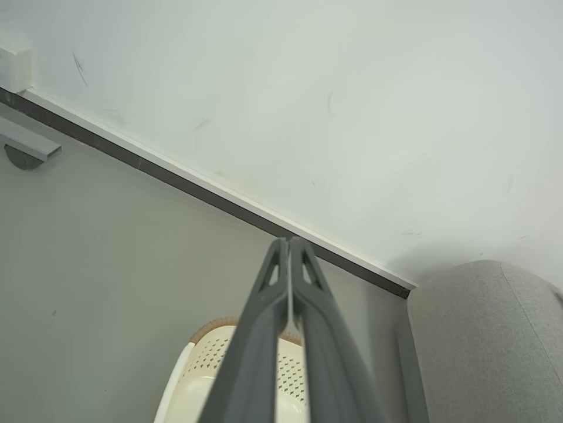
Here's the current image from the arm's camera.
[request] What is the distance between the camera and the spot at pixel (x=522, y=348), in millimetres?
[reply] 438 millimetres.
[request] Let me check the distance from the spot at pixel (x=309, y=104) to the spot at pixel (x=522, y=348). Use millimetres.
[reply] 559 millimetres.
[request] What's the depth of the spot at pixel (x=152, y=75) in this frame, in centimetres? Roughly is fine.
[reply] 58 centimetres.
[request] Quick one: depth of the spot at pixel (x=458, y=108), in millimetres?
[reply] 535 millimetres.
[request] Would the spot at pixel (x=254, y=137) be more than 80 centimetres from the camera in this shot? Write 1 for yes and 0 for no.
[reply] 0
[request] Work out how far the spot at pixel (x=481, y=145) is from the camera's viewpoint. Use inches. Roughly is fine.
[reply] 22 inches.
